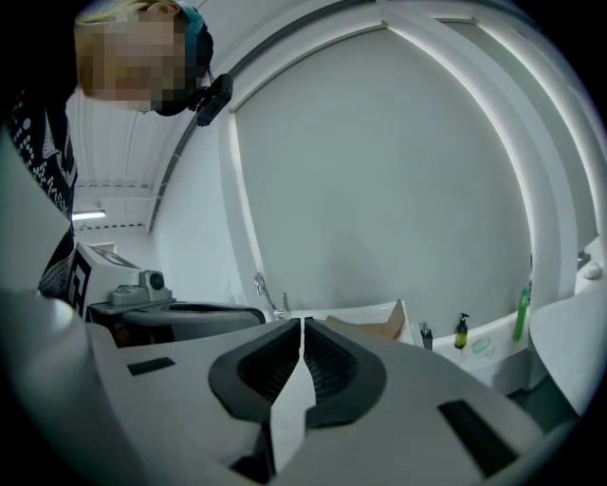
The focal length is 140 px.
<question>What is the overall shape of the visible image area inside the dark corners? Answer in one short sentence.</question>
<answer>The visible image area is roughly round, as in a fisheye view.</answer>
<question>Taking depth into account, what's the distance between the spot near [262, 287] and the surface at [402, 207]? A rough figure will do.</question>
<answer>664 mm</answer>
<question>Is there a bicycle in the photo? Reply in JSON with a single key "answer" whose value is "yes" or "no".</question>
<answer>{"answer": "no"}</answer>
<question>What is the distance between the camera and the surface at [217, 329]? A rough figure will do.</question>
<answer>86 mm</answer>
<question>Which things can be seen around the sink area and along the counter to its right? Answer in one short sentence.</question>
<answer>There is a metal tap, a brown piece that looks like cardboard, a dark bottle, a pump bottle with yellowish contents, and a bright green upright item.</answer>
